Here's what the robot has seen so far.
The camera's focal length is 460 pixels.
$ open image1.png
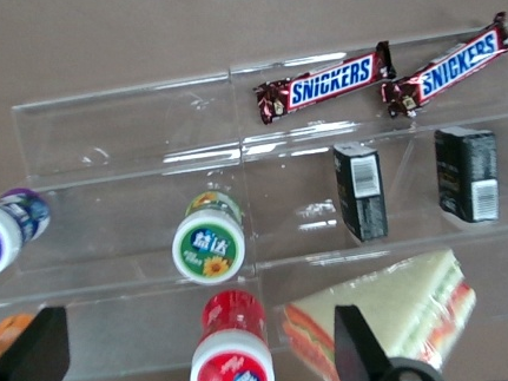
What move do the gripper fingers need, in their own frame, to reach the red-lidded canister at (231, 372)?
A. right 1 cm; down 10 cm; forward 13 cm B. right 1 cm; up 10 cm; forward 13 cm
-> A.
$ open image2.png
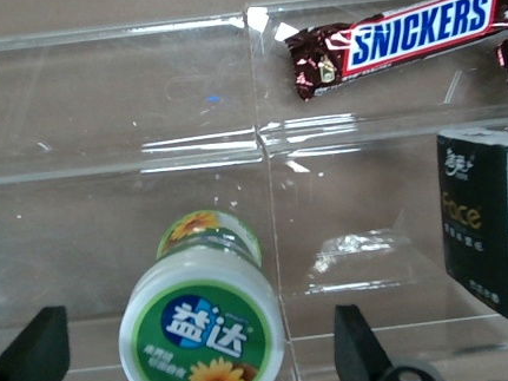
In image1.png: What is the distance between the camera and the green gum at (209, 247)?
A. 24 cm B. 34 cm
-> B.
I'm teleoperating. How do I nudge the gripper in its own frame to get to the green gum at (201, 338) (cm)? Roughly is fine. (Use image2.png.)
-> Left 0 cm; down 0 cm; back 1 cm
